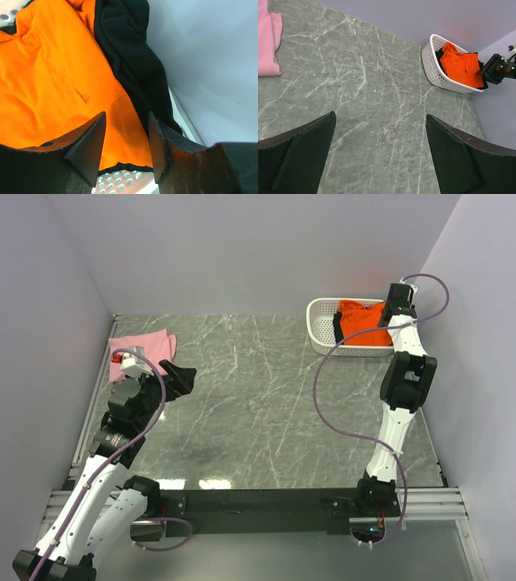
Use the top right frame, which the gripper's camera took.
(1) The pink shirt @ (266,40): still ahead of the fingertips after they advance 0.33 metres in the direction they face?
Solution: No.
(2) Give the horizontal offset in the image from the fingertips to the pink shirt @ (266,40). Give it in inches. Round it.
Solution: For the pink shirt @ (266,40): 10 inches left.
